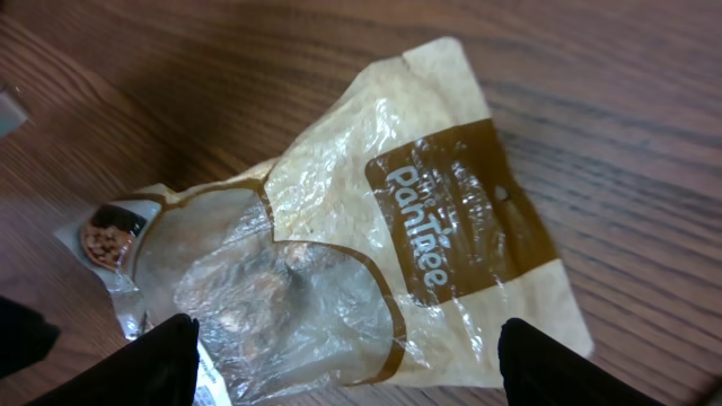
**How far do I shift left or right to line up with the PanTree snack bag at [352, 261] in centimeters?**
0.3 cm to the left

**How much approach distance remains between the fingertips and the PanTree snack bag at [352, 261] in centimeters?**
Approx. 6.8 cm

